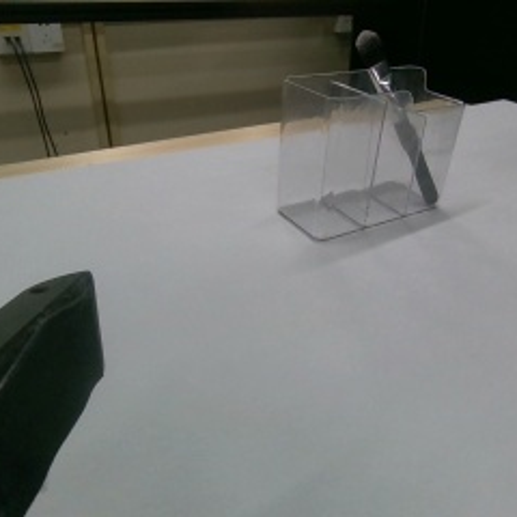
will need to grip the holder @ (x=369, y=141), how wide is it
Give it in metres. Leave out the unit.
0.132

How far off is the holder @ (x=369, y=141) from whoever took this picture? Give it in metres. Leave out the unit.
0.305

